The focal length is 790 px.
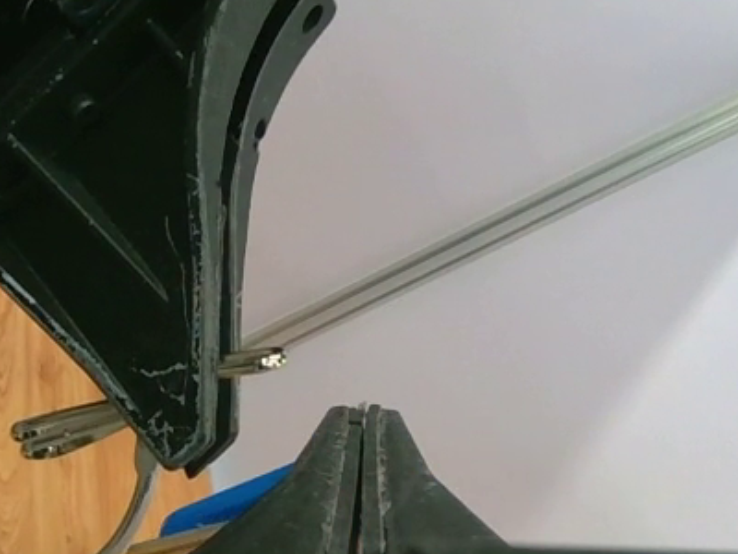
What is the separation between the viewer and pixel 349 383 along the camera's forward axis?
97.7 centimetres

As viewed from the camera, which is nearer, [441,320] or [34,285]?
[34,285]

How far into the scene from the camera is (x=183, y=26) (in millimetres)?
175

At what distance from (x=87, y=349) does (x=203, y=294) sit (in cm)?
3.0

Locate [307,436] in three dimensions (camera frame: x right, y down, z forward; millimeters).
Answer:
(-76, 197, 962)

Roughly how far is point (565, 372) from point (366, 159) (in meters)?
0.32

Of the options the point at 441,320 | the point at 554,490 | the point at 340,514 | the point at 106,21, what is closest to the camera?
the point at 340,514

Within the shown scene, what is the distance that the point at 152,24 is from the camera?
17.1 centimetres

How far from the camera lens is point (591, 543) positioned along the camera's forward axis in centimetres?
76.8

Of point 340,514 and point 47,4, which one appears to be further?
point 47,4

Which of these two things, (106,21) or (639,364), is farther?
(639,364)

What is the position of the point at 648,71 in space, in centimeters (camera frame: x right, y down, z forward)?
(30.3, -22.1, 87.8)

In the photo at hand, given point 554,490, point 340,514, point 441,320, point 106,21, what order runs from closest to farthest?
point 340,514 < point 106,21 < point 554,490 < point 441,320

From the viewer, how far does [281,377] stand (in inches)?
40.26

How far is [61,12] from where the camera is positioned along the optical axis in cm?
16.2

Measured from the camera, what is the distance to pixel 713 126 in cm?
92.4

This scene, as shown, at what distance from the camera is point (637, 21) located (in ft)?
2.70

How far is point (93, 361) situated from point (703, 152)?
0.91 metres

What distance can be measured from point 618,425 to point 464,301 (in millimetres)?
245

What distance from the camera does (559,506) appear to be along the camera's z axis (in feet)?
2.62

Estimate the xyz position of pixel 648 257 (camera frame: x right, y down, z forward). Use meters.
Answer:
(0.316, -0.020, 0.903)

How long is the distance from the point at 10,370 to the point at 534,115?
59.5 cm

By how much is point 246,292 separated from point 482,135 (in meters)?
0.34
